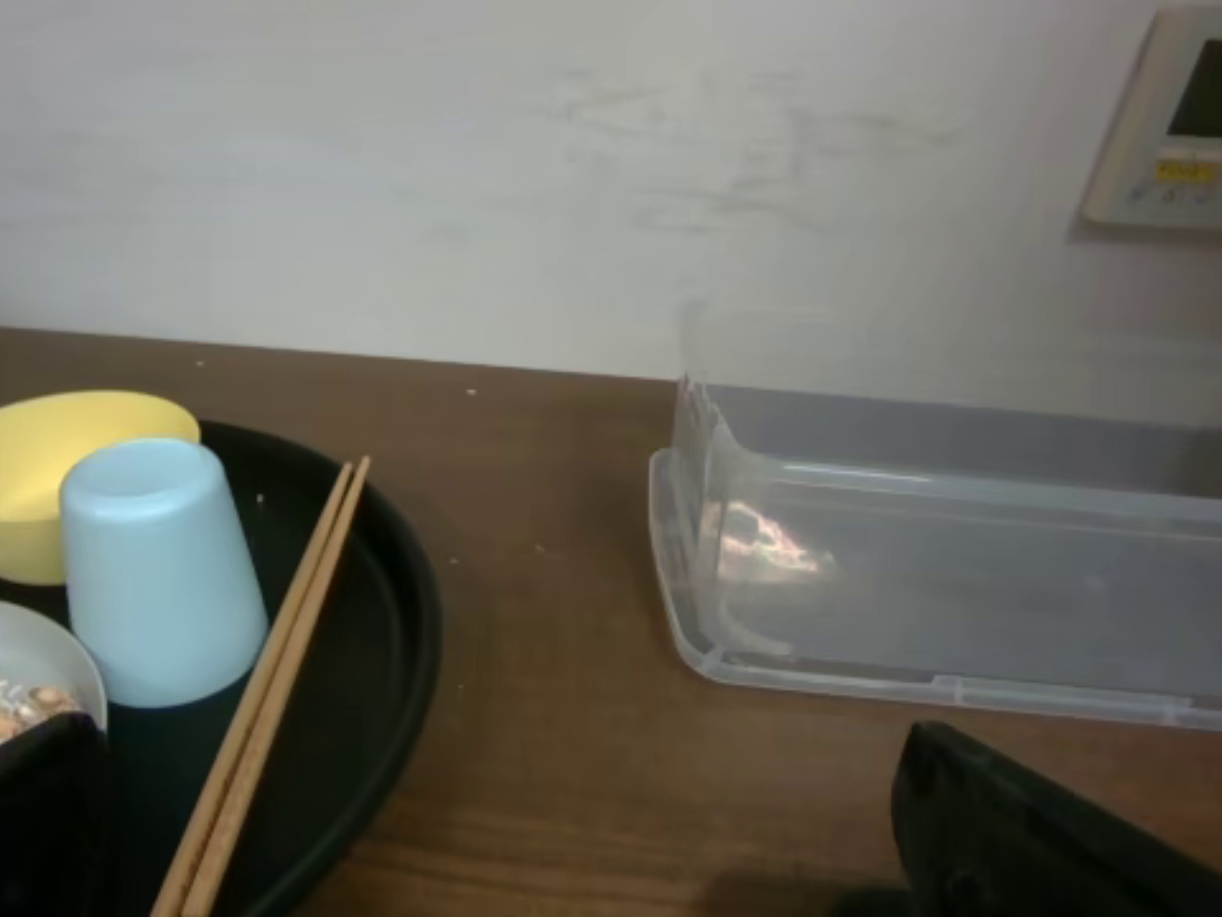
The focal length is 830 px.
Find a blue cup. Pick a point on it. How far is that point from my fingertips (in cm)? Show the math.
Where the fingertips would meet: at (494, 759), depth ≈ 9.5 cm
Blue cup: at (166, 612), depth ≈ 30.2 cm
Ahead = object depth - fingertip depth = 30.2 - 9.5 = 20.7 cm
Right of the fingertips ≈ -12.1 cm
Down from the fingertips ≈ 2.3 cm
Distance = √(ahead² + right² + down²) = √(20.7² + (-12.1)² + 2.3²) = 24.1 cm
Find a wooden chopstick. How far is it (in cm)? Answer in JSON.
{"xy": [253, 696], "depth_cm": 30.7}
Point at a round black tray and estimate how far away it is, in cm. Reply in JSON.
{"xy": [355, 717], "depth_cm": 31.8}
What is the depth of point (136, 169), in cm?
57.9
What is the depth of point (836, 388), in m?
0.454
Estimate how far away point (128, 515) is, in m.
0.286
